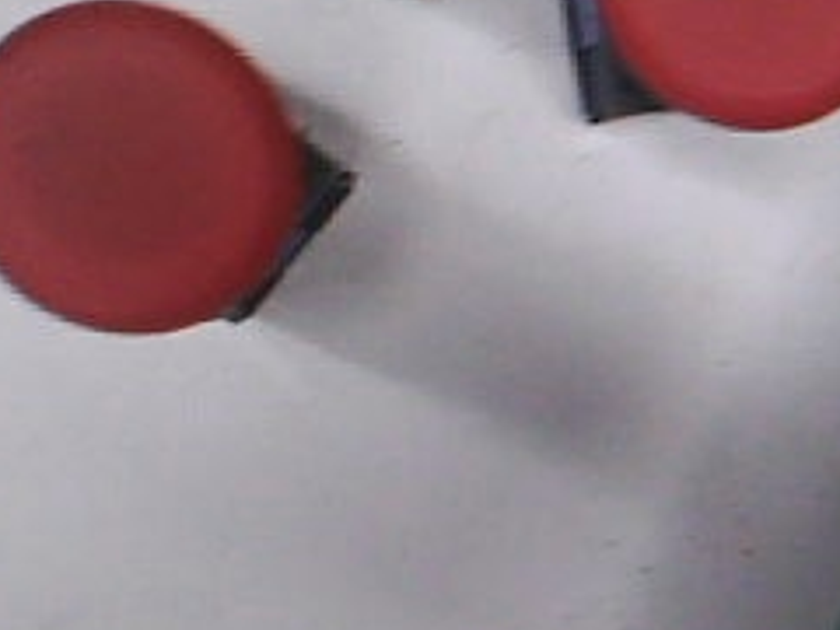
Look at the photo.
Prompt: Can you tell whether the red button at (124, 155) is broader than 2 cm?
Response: yes

